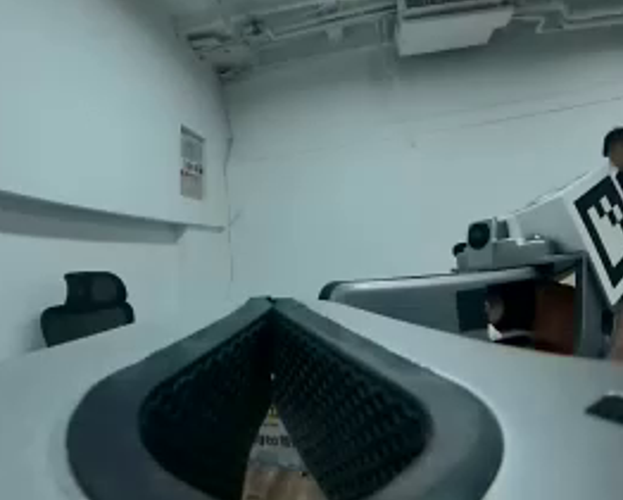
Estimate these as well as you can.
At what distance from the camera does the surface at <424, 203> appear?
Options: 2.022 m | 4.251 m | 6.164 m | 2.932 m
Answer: 2.932 m
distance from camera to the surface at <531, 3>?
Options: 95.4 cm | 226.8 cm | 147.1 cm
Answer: 226.8 cm
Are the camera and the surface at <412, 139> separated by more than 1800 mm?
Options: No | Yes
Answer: Yes
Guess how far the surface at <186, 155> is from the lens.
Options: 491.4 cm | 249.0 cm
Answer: 249.0 cm
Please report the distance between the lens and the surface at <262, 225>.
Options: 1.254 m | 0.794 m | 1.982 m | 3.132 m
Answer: 3.132 m
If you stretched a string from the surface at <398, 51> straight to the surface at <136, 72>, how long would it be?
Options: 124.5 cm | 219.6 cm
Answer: 219.6 cm
